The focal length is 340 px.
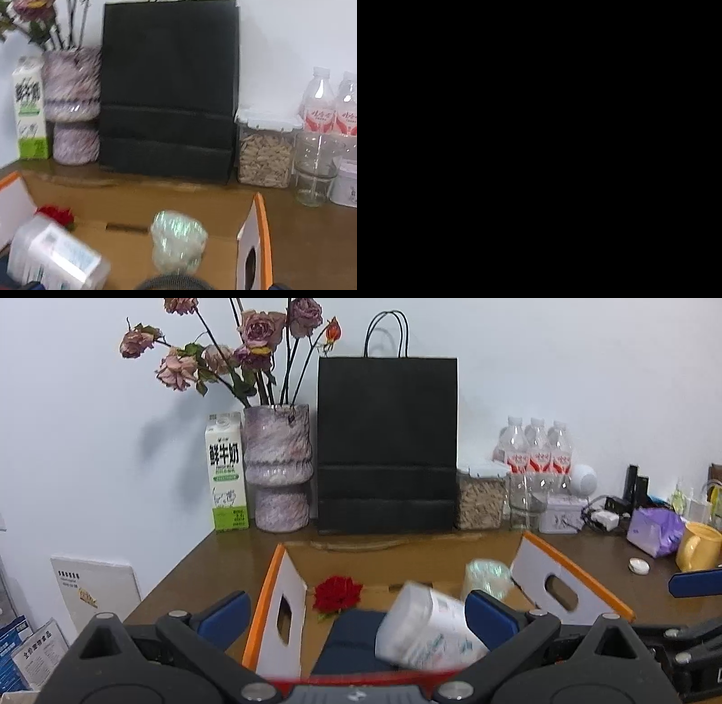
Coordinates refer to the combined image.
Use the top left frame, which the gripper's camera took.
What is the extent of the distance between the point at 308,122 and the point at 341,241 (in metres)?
0.242

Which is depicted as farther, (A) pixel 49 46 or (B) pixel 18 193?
(A) pixel 49 46

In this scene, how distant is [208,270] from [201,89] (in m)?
0.324

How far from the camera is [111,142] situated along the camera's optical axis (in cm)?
65.0

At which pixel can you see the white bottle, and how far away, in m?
[57,261], 0.250 m

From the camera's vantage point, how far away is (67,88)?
2.088ft

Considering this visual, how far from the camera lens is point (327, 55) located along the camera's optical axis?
2.010 ft

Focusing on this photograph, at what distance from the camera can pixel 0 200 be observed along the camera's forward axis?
0.392 m

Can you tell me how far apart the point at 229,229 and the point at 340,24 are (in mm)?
472

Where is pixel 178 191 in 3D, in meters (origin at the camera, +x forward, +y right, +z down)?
(0.411, -0.001, 0.057)

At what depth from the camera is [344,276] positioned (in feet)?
1.144

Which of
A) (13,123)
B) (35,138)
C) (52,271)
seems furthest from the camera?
(13,123)

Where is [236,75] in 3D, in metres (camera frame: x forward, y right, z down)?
(0.578, 0.101, -0.123)

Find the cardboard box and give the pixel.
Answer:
[257, 241]

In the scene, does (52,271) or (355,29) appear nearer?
(52,271)

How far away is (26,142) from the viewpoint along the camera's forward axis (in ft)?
2.363

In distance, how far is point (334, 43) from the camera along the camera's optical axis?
603mm

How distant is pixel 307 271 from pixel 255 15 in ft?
1.601

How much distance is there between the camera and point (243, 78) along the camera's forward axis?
67.1 centimetres
